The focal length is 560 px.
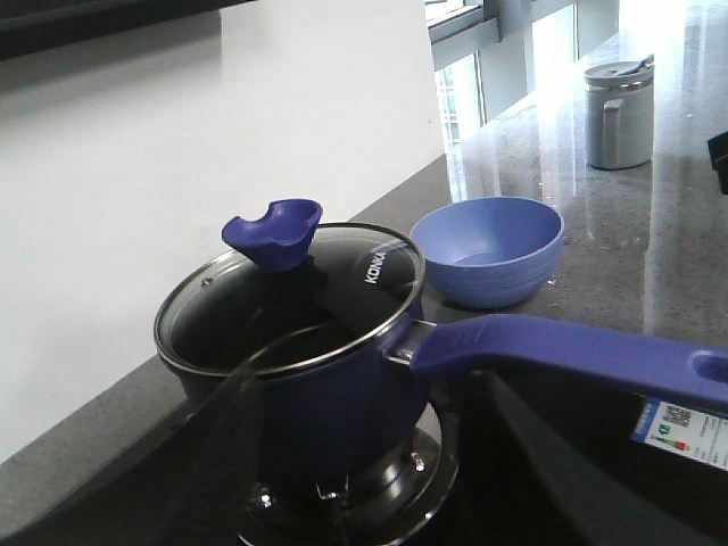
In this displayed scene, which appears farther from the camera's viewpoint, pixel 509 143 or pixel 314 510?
pixel 509 143

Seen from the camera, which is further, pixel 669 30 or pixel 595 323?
pixel 669 30

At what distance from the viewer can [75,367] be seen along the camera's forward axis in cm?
51.4

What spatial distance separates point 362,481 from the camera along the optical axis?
14.24 inches

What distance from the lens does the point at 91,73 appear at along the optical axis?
1.595 feet

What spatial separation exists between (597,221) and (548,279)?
135 mm

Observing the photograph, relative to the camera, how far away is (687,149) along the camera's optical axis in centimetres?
77.4

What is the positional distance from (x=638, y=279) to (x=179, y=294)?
1.370ft

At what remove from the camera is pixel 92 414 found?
50.9 cm

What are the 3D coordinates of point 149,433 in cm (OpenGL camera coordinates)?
(-18.0, -15.3, -47.2)

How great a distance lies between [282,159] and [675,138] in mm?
568

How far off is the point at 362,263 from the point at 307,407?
90mm

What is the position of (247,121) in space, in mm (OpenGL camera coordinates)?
(-130, 143, -622)

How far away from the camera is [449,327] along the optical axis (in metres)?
0.293

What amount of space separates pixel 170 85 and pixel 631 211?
1.714ft

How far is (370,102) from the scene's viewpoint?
0.782 m

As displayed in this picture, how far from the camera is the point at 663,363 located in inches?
8.57

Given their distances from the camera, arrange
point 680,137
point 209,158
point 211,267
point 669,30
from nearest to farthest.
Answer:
point 211,267
point 209,158
point 680,137
point 669,30

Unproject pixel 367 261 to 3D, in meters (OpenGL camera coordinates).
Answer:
(0.002, -0.006, -0.335)

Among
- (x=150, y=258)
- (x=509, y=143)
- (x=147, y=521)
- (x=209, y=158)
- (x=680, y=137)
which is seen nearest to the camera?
(x=147, y=521)

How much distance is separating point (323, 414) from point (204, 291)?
0.375ft

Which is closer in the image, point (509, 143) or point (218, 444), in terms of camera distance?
point (218, 444)

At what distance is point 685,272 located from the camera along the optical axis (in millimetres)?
533
